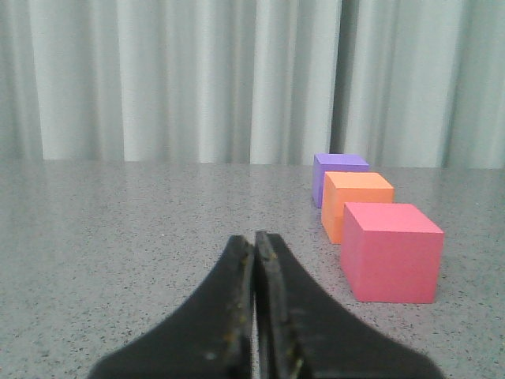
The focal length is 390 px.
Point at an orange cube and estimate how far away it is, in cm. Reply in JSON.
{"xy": [358, 187], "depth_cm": 38.6}
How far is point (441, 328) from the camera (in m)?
0.28
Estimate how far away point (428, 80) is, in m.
0.70
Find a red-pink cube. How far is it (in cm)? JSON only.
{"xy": [391, 244], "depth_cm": 29.0}
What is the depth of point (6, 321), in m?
0.27
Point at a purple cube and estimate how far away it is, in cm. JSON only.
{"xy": [325, 162], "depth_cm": 49.2}
